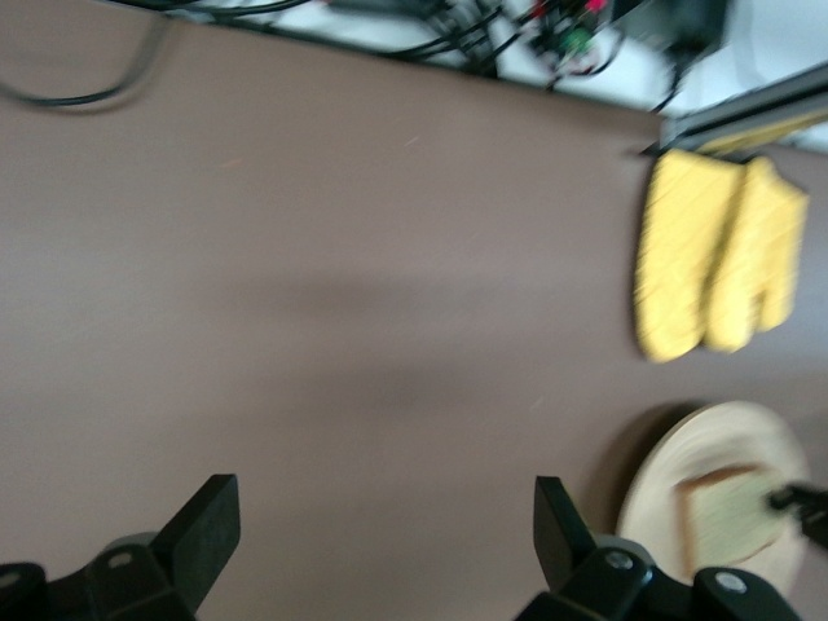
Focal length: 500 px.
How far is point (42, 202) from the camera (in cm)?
34.5
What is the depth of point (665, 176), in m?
0.54
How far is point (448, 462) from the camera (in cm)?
47.4
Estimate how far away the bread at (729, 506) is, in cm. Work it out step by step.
Real span ≈ 11.5 cm
Edge pixels: (725, 469), (737, 561)
Span in pixels = sqrt((737 - 725)^2 + (561 - 469)^2) = 93 px
Distance = focal length * real span / span in pixels = 500 * 11.5 / 93 = 61.8 cm
